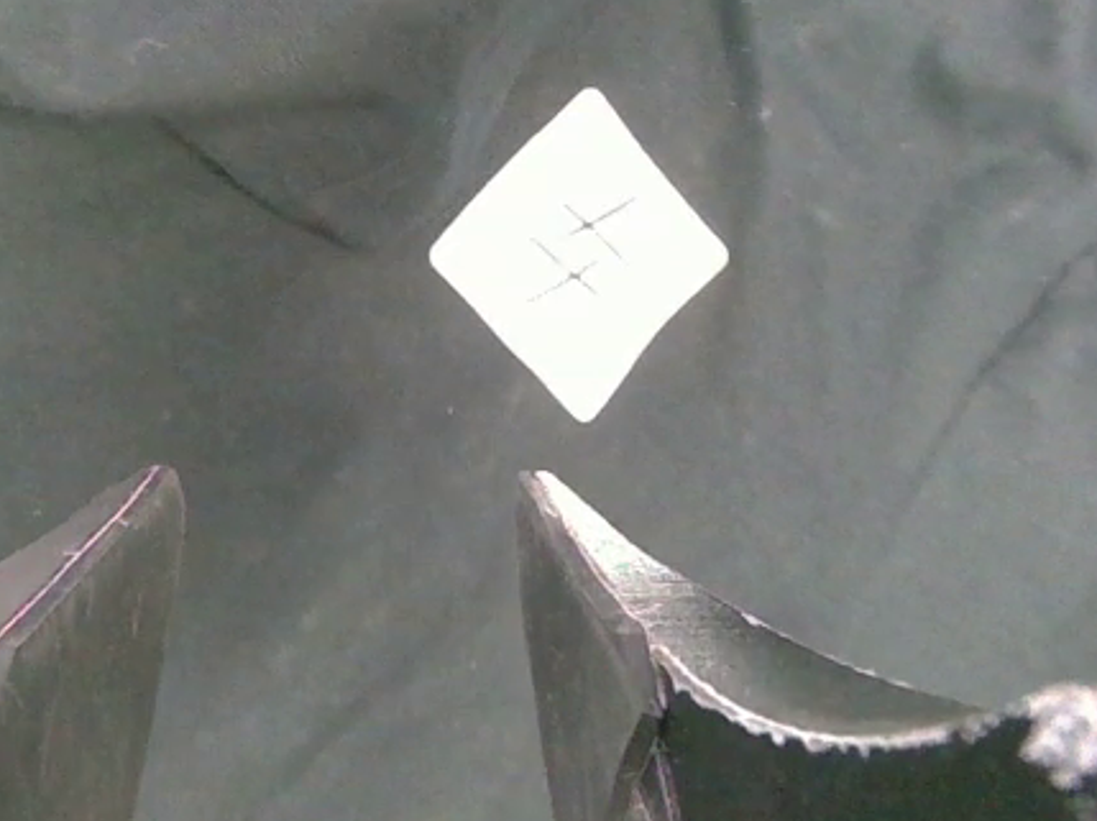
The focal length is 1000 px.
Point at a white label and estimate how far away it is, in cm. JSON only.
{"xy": [579, 251], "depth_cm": 20.4}
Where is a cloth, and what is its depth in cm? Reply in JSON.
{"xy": [44, 67], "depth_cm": 15.8}
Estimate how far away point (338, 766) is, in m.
0.200
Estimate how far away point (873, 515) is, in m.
0.232
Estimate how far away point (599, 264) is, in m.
0.205
